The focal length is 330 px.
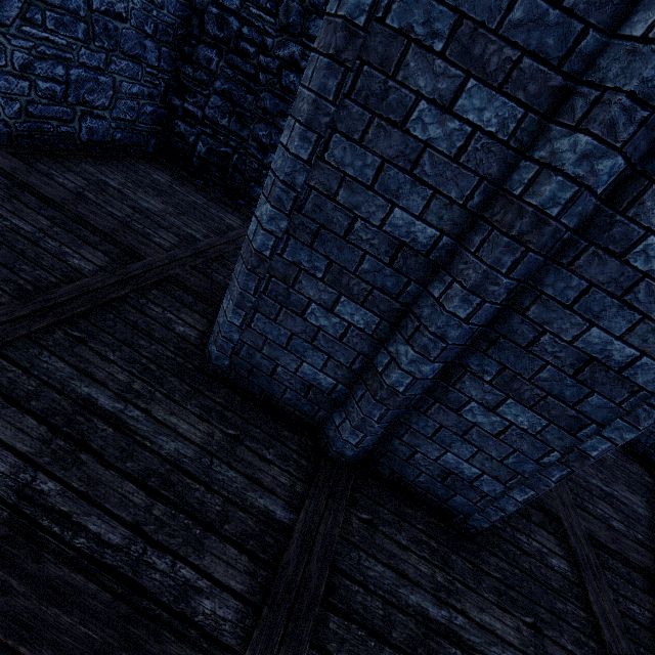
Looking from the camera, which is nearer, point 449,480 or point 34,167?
point 449,480

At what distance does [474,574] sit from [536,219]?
9.77 ft

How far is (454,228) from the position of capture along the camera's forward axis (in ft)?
6.94

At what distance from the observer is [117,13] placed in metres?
5.01

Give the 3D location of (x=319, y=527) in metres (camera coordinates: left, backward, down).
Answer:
(0.06, -2.56, 1.56)

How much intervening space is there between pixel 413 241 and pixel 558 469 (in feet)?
7.19

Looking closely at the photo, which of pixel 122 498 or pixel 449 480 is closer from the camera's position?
pixel 122 498

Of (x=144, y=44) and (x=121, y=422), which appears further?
(x=144, y=44)

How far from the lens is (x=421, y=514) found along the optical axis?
3.12 metres

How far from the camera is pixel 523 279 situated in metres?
2.07

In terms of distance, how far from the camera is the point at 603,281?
200 cm

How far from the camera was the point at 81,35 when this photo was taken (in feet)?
15.6

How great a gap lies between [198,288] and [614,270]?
4015 millimetres

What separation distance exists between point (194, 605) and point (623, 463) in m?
7.45

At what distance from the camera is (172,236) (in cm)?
483

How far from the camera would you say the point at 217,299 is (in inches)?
164

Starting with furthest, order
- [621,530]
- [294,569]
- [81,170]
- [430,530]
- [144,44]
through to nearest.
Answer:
1. [144,44]
2. [81,170]
3. [621,530]
4. [430,530]
5. [294,569]

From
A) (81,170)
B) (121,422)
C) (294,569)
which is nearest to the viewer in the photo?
(294,569)

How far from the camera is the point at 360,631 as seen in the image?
2180 mm

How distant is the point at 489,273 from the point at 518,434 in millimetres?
1435

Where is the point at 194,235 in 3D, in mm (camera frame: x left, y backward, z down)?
(2087, -5156, -1442)

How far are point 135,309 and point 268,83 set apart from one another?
536cm

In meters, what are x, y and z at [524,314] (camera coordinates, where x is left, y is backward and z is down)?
(-1.33, -2.22, -0.09)
